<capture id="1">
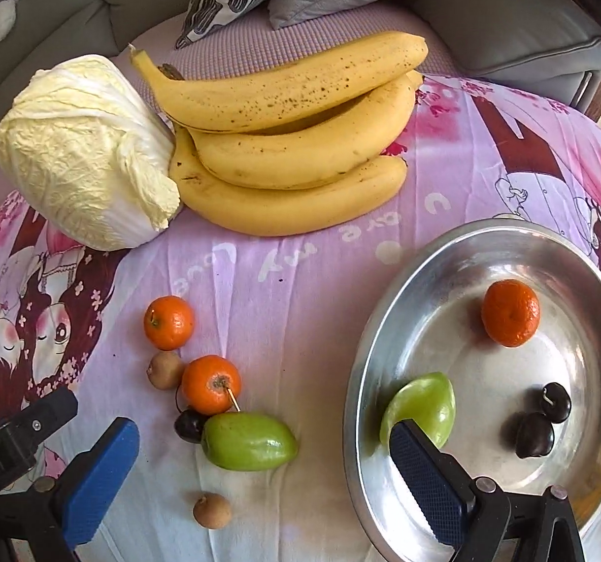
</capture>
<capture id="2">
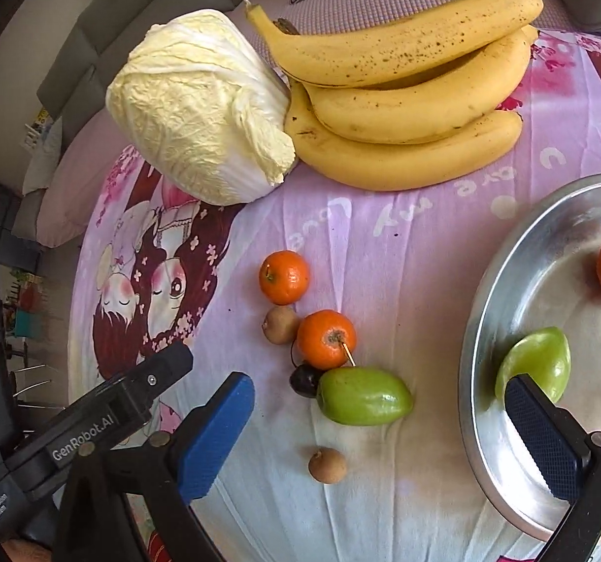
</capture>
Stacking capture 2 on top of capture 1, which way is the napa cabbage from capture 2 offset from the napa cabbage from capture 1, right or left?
right
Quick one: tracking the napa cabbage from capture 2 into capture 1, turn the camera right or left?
left
